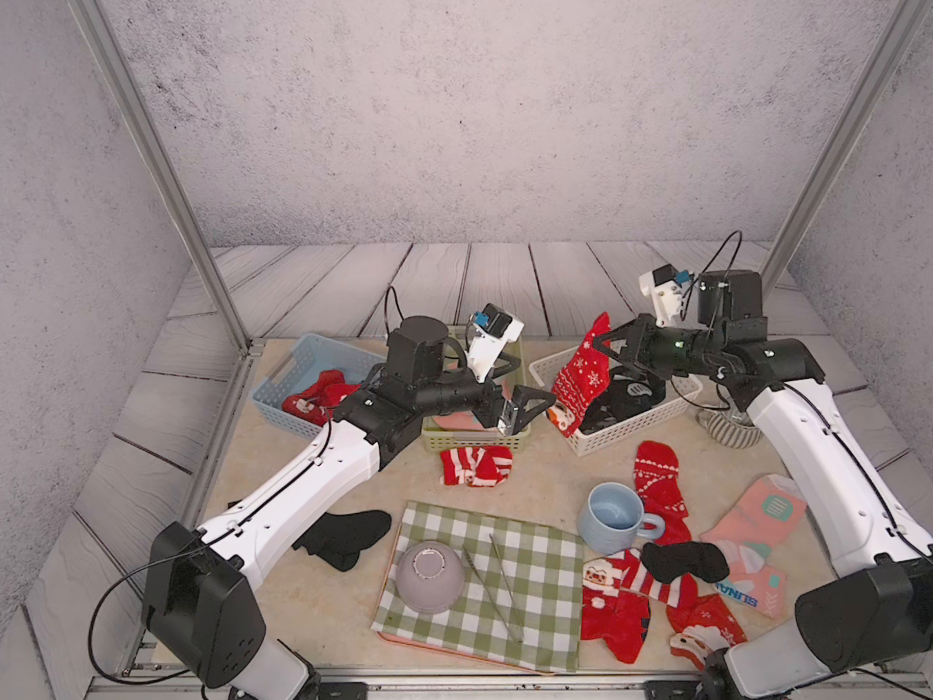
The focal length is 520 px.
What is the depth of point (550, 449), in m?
1.038
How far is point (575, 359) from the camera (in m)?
0.796
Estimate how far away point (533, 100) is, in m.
0.876
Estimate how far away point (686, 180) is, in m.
0.980
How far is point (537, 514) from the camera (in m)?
0.951
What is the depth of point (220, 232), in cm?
105.5
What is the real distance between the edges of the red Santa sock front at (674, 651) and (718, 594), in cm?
12.4
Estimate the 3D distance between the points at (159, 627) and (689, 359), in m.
0.619
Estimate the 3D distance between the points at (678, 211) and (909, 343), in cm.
44.4
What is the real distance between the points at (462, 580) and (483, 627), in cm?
7.7
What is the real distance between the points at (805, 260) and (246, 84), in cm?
107.5
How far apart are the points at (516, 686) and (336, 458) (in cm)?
50.1
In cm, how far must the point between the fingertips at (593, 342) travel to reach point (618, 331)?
4.8
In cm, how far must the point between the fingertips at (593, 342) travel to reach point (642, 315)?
10.7
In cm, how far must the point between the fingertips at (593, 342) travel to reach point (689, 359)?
15.5
